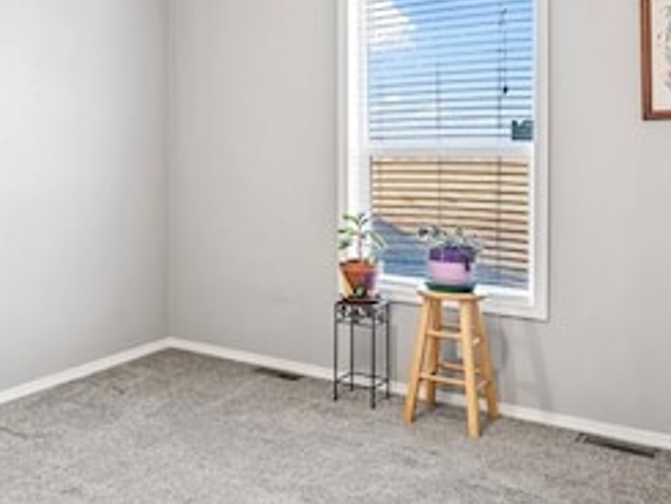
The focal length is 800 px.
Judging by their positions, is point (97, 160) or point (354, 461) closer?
point (354, 461)

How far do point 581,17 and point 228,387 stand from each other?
7.97 feet

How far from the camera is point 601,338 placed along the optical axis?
387 cm

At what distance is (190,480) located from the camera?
10.1ft

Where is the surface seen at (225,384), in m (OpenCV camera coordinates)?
(-0.60, 0.69, 4.29)

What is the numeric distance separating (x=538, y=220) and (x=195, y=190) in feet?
6.38

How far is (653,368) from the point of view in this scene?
3.79 m

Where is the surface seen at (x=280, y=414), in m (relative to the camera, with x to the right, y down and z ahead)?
(-0.29, 0.75, 3.89)

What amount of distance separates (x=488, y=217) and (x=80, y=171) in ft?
6.89

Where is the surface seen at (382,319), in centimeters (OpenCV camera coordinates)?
(19, 32, 427)

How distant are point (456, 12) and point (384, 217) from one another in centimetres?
110

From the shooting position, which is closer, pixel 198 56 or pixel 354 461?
pixel 354 461

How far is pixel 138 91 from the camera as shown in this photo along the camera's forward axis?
15.0 feet

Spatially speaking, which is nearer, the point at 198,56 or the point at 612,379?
the point at 612,379

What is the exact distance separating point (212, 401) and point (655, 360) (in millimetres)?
1929

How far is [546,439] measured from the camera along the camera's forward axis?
12.4 feet

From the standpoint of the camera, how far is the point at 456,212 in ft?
13.8

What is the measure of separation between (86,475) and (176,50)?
8.90 feet

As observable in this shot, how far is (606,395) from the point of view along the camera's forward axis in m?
3.89

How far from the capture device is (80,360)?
4.28m

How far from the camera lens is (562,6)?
3.76m
